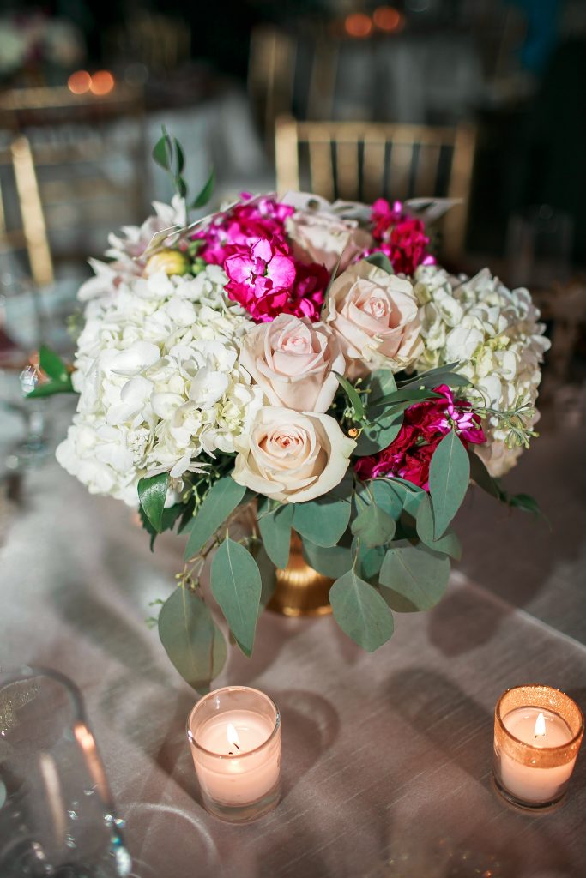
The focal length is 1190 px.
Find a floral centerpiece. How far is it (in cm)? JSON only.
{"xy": [297, 402], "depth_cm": 66.3}
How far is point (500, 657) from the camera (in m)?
0.787
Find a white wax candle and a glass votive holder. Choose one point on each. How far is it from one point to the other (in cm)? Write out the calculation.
White wax candle: at (534, 774), depth ≈ 66.5 cm
Glass votive holder: at (236, 753), depth ≈ 68.3 cm
Difference in the image plane ≈ 16.7 cm
Depth difference = 68.3 − 66.5 = 1.8 cm
Distance = √(difference in the image plane² + depth difference²) = √(16.7² + 1.8²) = 16.8 cm
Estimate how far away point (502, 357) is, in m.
0.704
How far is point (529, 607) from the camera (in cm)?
83.1
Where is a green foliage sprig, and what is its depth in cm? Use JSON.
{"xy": [176, 169], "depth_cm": 81.0}
